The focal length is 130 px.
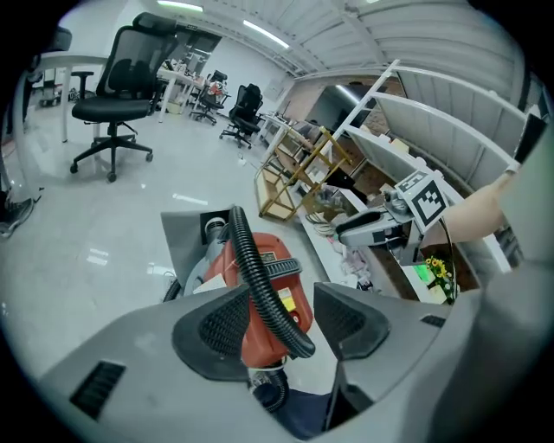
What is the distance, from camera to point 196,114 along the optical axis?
81.43 inches

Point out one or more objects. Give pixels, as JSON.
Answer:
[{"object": "black office chair", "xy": [117, 94]}, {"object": "wooden rack", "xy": [294, 168]}]

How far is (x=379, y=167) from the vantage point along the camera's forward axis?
1.168 meters

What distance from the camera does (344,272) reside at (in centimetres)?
84.7

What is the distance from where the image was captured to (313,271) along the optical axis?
3.223ft

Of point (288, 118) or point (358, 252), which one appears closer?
point (358, 252)

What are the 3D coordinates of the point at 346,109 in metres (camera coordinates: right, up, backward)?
(0.801, 1.364, -1.219)

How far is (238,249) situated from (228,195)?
0.961 metres

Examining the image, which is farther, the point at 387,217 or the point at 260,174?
the point at 260,174

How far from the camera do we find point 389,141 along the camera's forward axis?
675 mm

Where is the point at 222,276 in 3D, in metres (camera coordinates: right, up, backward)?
(-0.101, -0.097, -0.207)

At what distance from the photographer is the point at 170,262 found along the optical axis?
47.8cm

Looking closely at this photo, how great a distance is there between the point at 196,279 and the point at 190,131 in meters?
2.297

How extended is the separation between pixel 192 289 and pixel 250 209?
0.891 m

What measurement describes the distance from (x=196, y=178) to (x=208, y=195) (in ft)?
0.723

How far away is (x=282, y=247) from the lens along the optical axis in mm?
320

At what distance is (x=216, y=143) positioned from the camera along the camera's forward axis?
1.686m
